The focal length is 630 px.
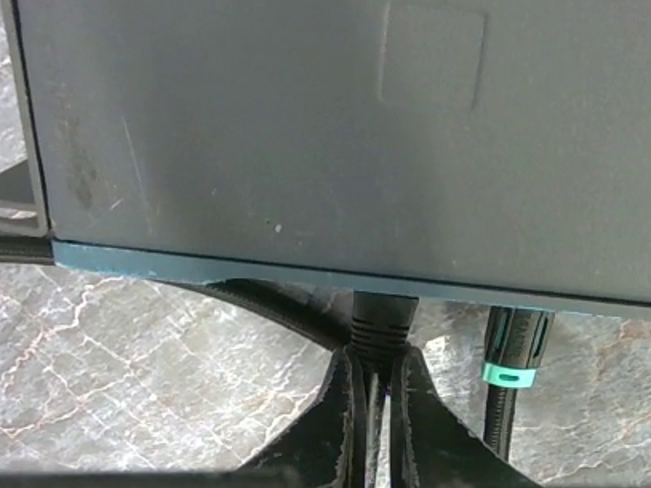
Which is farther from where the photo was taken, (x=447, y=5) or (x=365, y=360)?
(x=365, y=360)

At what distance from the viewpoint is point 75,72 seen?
0.091 m

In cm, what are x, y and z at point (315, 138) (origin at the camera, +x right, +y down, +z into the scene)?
(-0.1, -1.5, 8.9)

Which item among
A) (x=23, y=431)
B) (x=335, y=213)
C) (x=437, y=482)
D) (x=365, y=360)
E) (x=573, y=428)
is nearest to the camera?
(x=437, y=482)

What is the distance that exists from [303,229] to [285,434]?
0.030 metres

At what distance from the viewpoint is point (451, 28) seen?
0.267 feet

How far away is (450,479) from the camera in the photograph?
7.1 cm

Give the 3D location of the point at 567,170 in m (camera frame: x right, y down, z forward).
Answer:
(0.034, -0.010, 0.086)

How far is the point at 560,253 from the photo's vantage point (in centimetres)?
9.1

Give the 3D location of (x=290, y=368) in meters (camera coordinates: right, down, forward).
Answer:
(-0.009, 0.031, 0.158)

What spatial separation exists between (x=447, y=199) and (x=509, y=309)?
45 millimetres

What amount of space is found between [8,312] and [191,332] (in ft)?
0.151

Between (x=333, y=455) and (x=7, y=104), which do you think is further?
(x=7, y=104)

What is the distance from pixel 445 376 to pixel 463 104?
86 millimetres

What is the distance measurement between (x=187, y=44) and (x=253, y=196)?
0.022 metres

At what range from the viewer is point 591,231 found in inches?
3.49

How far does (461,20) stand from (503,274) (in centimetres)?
3.7

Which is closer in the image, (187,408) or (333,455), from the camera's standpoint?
(333,455)

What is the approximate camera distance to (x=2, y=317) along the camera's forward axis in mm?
163

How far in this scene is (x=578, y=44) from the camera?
0.080 m

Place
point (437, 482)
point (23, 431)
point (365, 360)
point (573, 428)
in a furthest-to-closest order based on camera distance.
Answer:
point (23, 431)
point (573, 428)
point (365, 360)
point (437, 482)

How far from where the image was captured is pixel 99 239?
10.0 centimetres

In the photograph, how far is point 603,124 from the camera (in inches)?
3.27
